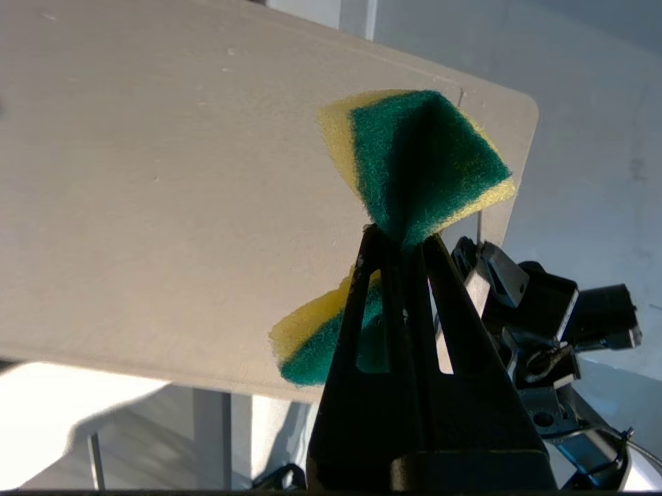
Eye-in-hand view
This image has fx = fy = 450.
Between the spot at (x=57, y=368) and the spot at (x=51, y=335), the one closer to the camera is the spot at (x=51, y=335).
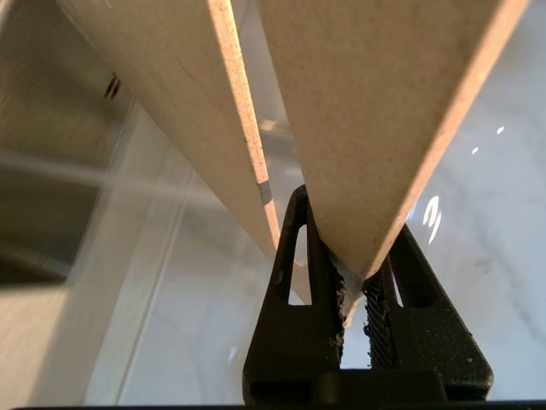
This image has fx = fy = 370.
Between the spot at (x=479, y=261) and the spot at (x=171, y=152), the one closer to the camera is the spot at (x=479, y=261).
